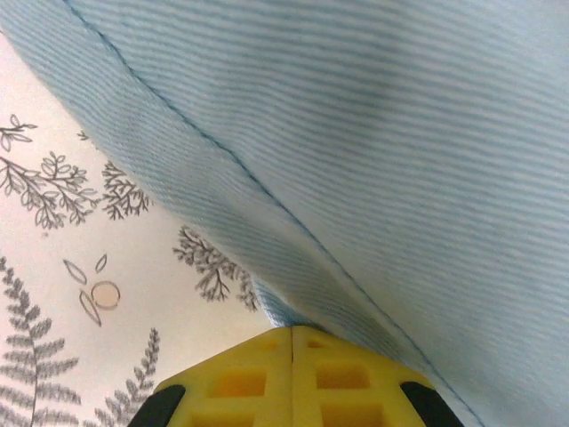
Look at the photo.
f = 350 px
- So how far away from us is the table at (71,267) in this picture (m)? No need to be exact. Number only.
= 0.09
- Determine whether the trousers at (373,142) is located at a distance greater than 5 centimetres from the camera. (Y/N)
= Y
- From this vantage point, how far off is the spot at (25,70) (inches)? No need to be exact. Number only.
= 3
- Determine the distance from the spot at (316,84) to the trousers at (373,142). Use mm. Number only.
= 18
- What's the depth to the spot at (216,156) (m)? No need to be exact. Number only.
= 0.08
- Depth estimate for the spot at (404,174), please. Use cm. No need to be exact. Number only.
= 8
